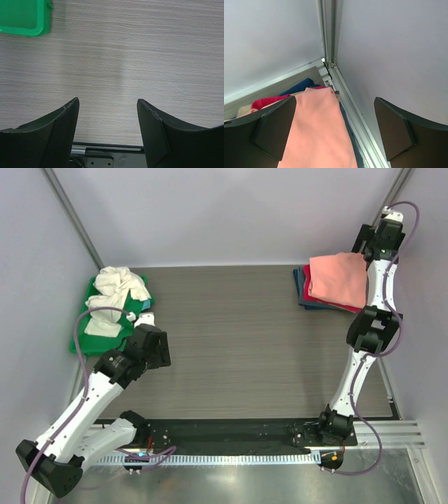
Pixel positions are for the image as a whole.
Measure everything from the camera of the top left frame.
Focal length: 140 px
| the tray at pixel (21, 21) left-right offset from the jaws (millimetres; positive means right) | -183 |
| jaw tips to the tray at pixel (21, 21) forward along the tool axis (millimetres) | 201 |
